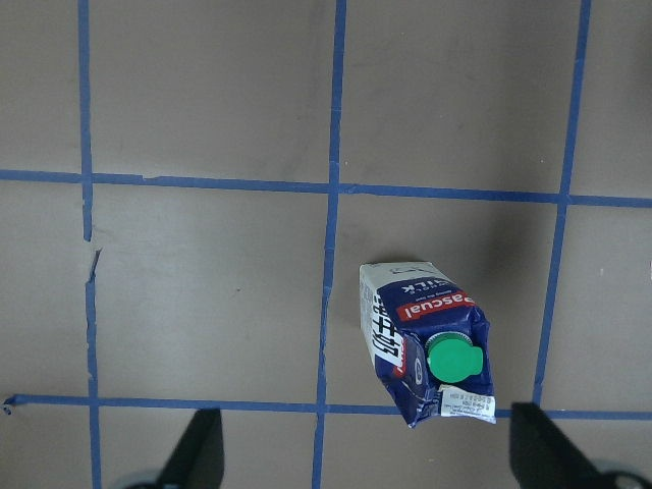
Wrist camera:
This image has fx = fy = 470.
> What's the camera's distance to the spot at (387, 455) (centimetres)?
roughly 53.0cm
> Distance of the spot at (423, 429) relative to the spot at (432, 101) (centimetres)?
roughly 35.1cm
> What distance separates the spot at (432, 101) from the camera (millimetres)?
roughly 467mm
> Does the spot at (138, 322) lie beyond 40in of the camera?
no
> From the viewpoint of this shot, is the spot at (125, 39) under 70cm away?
yes
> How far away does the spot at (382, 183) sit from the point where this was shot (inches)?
roughly 18.9in
